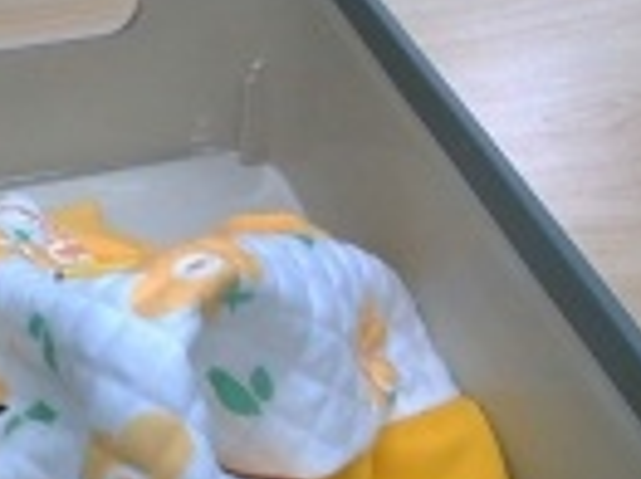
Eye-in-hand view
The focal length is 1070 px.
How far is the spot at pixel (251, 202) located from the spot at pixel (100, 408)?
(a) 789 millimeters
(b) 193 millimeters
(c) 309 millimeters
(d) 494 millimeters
b
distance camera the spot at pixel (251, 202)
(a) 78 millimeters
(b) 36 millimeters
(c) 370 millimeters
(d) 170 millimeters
c
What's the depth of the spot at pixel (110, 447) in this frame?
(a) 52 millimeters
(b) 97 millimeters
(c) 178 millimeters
c
